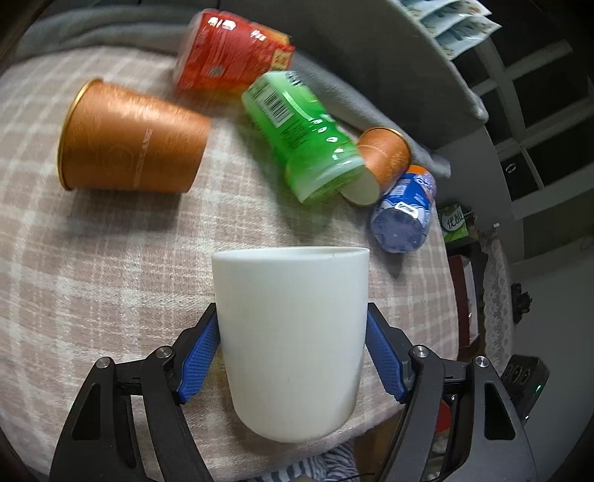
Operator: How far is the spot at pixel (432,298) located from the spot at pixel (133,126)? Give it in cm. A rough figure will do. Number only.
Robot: 37
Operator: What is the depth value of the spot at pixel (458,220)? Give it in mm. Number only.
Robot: 560
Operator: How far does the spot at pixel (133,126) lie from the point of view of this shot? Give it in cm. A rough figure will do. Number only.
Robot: 8
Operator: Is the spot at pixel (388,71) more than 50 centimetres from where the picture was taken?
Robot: No.
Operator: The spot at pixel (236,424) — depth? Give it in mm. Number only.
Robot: 115
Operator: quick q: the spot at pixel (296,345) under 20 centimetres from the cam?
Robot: Yes.
